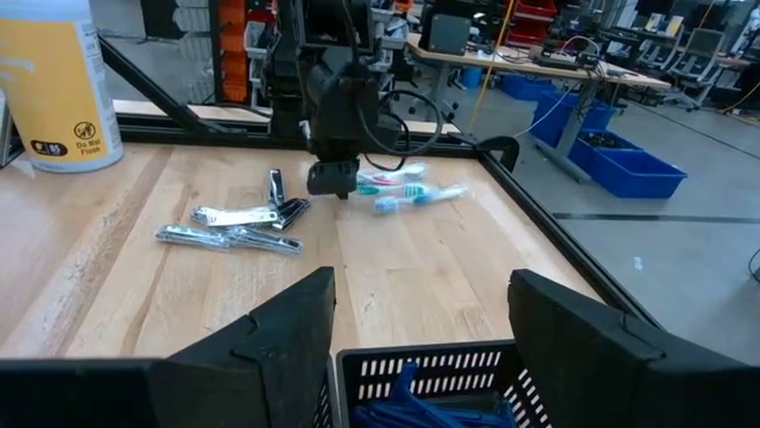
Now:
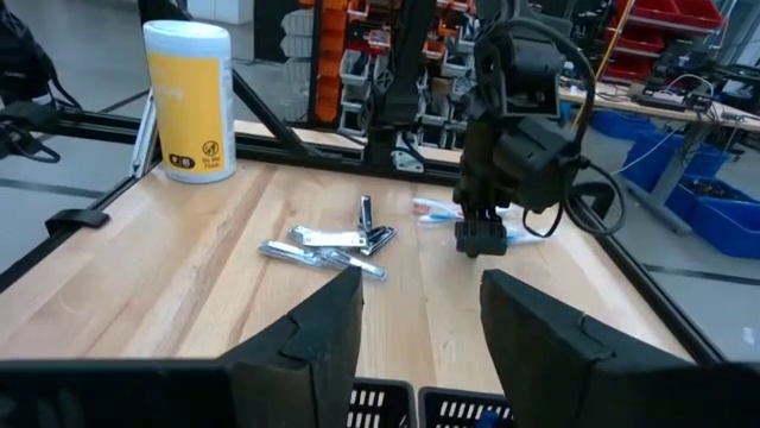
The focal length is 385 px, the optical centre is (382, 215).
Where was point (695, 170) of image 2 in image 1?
[589, 124]
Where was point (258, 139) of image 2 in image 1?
[147, 119]
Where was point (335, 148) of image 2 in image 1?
[238, 122]
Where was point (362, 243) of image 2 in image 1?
[274, 217]
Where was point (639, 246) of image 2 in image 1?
[549, 197]
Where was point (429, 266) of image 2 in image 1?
[346, 233]
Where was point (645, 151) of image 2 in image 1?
[547, 110]
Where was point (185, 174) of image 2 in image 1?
[57, 163]
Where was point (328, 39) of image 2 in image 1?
[227, 11]
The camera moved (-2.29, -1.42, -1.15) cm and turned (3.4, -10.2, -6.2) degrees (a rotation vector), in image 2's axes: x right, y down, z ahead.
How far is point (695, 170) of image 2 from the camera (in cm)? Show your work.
Match in image 1: (589, 124)
Lens distortion: small
With the camera's turn undone = (589, 124) rotated by (-3.4, 10.2, 6.2) degrees = (694, 167)
Parallax in y = 167 - 170 = -3 px, too small to triangulate
Estimated depth ≈ 285.2 cm
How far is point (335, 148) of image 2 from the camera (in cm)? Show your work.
Match in image 1: (238, 122)
Lens distortion: small
With the camera's turn undone = (238, 122) rotated by (-3.4, 10.2, 6.2) degrees = (322, 139)
Parallax in x = 322 - 335 = -13 px
Pixels from centre = 322 - 382 = -60 px
Depth = (focal length · move right - pixels from centre · move ahead) / parallax = (385 · (-2.29) - (-60) · (-1.15)) / (-13) = (-881.65 - 69) / (-13) = -950.65 / (-13) = 73.1 cm
